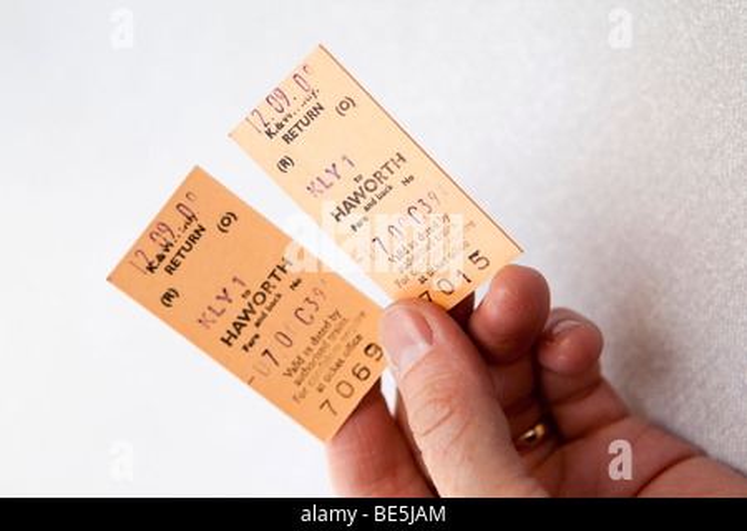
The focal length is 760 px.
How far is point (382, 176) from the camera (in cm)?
14.7
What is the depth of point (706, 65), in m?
0.159
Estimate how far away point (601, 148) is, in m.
0.185
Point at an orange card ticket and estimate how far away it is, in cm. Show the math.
Pixel: (371, 186)
Edge pixels: (271, 93), (480, 282)
Apparent span = sqrt((480 - 271)^2 + (282 - 93)^2) = 282 px
Actual span ≈ 5.5 cm
Depth = focal length * actual span / apparent span = 760 * 5.5 / 282 = 14.8 cm
